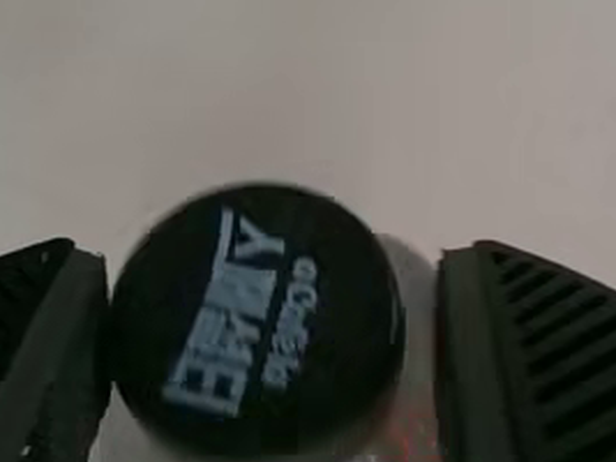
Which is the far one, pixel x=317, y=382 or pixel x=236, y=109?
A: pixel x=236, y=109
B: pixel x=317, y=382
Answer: A
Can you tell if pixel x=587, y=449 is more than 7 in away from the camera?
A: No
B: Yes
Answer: A
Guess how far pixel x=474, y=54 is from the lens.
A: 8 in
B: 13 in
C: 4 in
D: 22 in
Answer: B
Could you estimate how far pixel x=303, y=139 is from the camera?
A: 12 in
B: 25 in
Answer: A
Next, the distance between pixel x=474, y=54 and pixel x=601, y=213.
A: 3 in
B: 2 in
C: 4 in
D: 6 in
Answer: A
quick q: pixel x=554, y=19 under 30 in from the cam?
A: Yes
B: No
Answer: A
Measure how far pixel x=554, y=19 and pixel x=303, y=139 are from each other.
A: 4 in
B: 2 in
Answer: A
